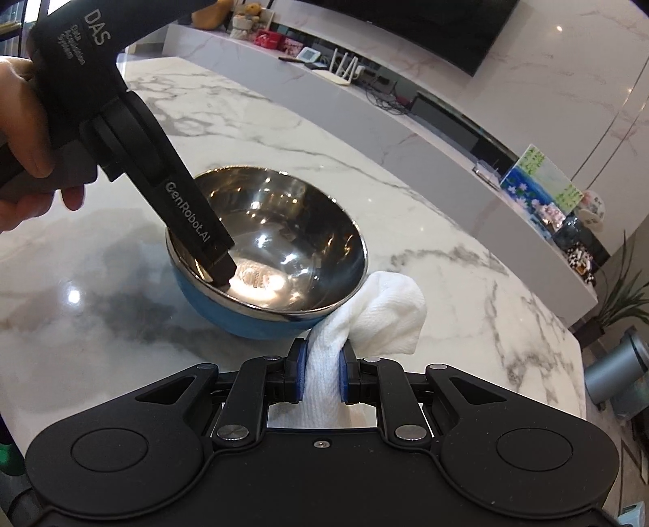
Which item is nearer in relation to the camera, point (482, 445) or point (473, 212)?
point (482, 445)

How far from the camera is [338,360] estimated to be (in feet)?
0.404

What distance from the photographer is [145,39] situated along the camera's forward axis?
1671 mm

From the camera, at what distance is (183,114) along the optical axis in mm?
382

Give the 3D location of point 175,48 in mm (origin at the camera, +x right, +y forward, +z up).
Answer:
(-1170, 1719, 1789)

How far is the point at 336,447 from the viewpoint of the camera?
0.175ft

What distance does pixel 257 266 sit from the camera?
0.643 ft

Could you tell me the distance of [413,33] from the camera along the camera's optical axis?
1112 mm

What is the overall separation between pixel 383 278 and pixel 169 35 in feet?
9.196

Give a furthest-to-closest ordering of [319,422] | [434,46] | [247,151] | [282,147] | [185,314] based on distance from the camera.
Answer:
[434,46] > [282,147] > [247,151] > [185,314] > [319,422]

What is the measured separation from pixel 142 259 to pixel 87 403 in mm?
121

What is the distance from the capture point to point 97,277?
0.602ft

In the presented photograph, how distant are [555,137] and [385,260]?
1455 mm

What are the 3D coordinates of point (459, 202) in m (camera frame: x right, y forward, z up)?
(0.635, 1.289, 0.326)

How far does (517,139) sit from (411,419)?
163.0cm

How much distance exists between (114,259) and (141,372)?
0.097 metres

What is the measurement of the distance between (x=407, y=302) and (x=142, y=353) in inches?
6.50

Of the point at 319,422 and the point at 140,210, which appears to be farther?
the point at 140,210

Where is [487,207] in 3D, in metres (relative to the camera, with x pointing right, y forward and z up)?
(0.752, 1.224, 0.297)

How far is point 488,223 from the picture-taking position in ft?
4.103

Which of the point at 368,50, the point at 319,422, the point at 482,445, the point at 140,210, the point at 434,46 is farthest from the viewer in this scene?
the point at 368,50

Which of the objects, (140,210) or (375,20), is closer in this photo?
(140,210)

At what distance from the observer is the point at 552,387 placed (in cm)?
30.9
